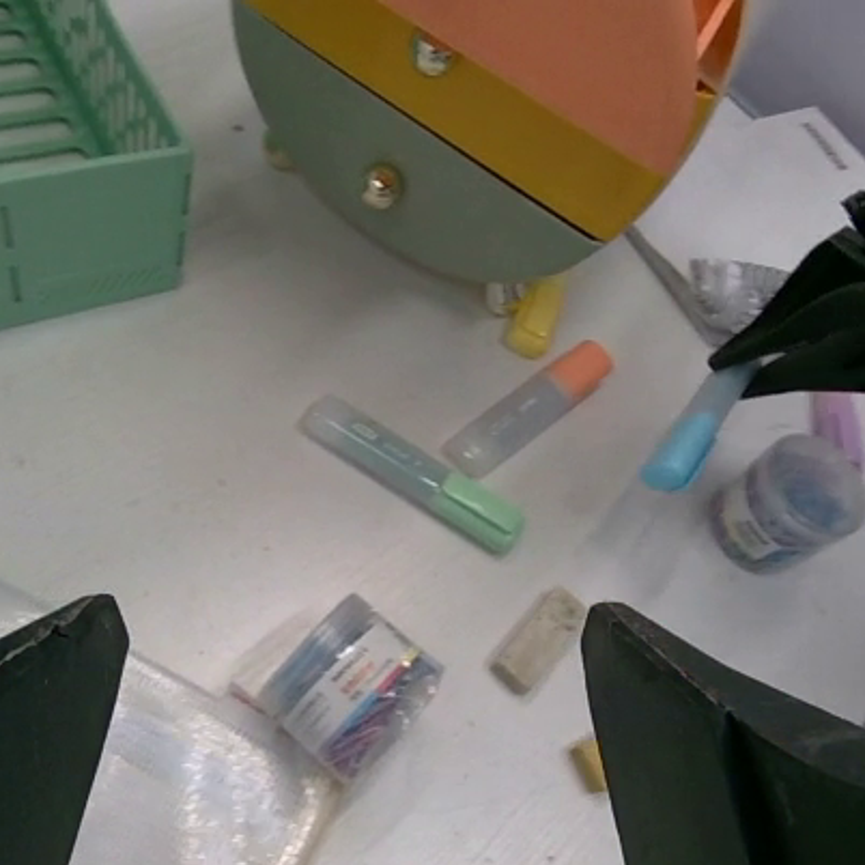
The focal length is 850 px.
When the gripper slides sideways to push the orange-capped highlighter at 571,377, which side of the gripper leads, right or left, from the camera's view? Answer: Right.
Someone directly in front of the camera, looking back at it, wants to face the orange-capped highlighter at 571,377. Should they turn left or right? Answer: Left.
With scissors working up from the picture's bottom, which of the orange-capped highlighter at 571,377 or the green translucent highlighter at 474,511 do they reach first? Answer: The green translucent highlighter.
